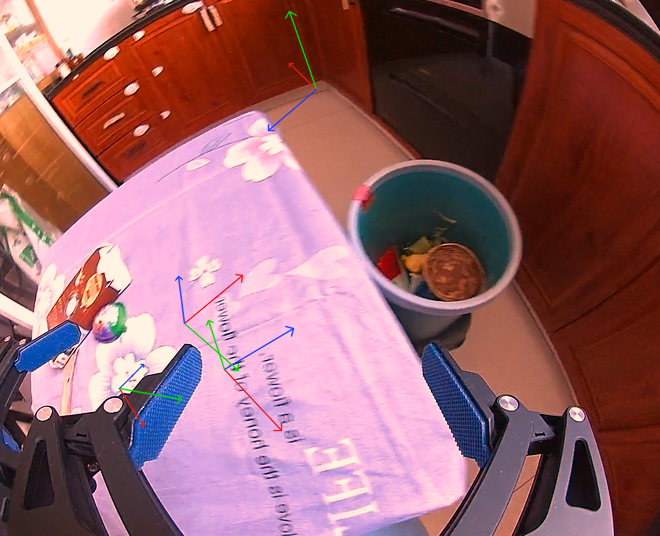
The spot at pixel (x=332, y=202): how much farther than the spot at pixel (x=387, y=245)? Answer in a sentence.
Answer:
Subtracting the depth of the spot at pixel (x=387, y=245) from that of the spot at pixel (x=332, y=202) gives 0.41 metres.
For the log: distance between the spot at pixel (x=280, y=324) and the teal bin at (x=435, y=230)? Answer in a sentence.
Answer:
A straight line from the spot at pixel (x=280, y=324) to the teal bin at (x=435, y=230) would be 0.36 metres long.
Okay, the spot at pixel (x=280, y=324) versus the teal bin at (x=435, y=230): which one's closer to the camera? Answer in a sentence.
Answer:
In the depth comparison of the spot at pixel (x=280, y=324) and the teal bin at (x=435, y=230), the closer one is the spot at pixel (x=280, y=324).
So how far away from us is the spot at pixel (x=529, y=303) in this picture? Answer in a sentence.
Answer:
From the viewpoint of this photo, the spot at pixel (x=529, y=303) is 0.60 metres away.
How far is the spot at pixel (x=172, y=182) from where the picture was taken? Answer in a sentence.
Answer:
Looking through the camera, the spot at pixel (x=172, y=182) is about 0.39 metres away.
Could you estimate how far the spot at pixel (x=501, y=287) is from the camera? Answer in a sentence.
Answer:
The z-distance from the camera to the spot at pixel (x=501, y=287) is 0.28 metres.
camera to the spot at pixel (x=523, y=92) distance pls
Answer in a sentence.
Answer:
Relative to the camera, the spot at pixel (x=523, y=92) sits at a depth of 0.34 metres.
